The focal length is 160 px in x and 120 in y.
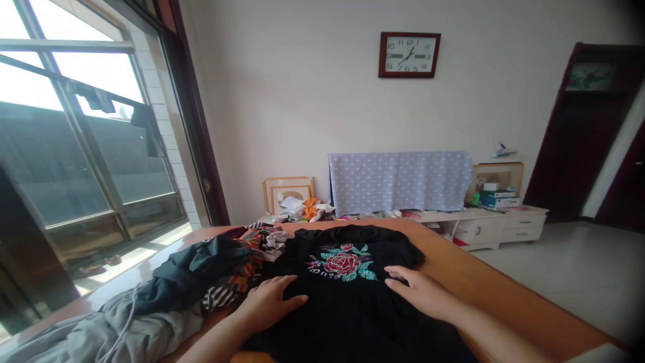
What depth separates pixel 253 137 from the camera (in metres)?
1.406

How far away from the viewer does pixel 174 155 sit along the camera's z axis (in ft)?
4.214

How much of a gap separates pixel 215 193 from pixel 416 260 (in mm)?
1564

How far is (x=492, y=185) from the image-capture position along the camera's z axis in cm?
178.6

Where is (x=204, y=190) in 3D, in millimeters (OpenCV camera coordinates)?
(-960, 45, 1291)

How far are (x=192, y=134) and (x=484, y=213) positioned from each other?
105.25 inches

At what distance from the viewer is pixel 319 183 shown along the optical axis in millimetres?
1574

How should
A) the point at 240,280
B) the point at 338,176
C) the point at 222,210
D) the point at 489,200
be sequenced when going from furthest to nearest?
the point at 489,200
the point at 222,210
the point at 338,176
the point at 240,280

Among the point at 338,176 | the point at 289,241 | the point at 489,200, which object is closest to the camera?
the point at 289,241

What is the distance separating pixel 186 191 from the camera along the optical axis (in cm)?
138.1

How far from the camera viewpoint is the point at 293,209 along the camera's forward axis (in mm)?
1465

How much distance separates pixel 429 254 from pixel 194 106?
1.768 meters

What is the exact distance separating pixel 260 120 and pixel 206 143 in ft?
1.569

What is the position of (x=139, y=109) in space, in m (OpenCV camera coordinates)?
(-1.962, -1.088, 1.717)

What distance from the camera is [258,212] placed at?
5.617 feet

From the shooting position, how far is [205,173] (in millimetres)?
1276

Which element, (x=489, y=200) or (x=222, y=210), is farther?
(x=489, y=200)

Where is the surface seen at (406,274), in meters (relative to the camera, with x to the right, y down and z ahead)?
(0.171, 0.243, 0.333)

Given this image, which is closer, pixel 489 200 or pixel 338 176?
pixel 338 176

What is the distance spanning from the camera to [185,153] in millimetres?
1216

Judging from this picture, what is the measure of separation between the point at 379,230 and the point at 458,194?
1440mm

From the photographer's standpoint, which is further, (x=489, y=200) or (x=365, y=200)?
(x=489, y=200)

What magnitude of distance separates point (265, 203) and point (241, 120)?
102.2 cm
